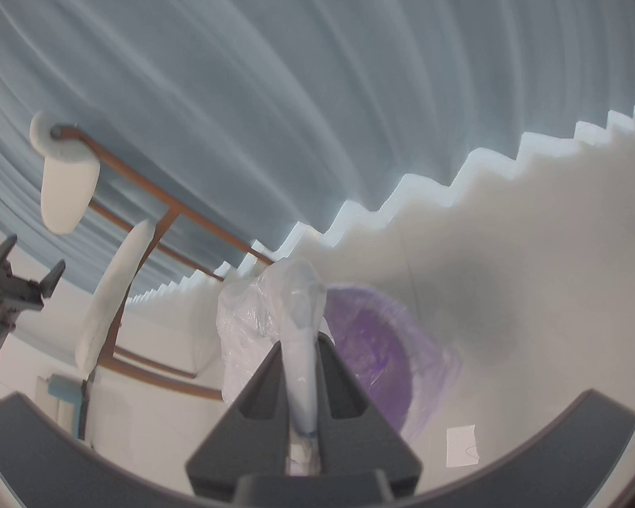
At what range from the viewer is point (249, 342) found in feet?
0.32

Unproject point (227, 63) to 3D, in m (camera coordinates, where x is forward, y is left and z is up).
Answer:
(0.293, 0.181, 0.386)

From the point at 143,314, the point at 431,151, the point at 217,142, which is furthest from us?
the point at 143,314

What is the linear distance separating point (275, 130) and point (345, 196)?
293 mm

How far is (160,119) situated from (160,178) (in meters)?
0.15

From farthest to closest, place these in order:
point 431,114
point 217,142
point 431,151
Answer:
point 217,142 > point 431,151 > point 431,114

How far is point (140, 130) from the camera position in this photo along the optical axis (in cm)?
33.9

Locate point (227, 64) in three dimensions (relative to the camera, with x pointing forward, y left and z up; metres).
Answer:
(0.294, 0.180, 0.386)

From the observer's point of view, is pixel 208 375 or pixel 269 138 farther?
pixel 208 375

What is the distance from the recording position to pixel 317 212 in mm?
583

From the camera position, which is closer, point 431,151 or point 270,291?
point 270,291

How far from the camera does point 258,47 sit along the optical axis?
224mm

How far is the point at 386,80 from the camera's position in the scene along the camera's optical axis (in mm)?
311

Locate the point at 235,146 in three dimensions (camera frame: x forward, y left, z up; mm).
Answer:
(377, 171, 225)

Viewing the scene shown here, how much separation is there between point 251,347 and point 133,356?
770mm

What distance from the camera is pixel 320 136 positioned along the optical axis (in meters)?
0.38

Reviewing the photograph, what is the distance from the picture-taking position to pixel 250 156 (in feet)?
1.34

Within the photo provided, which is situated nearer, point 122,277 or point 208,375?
point 122,277

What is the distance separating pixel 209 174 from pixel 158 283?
109.5 centimetres

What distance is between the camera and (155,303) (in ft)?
3.96

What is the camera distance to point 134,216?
0.56 metres

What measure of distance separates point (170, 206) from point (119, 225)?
330 millimetres

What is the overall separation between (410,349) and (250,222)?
566 mm
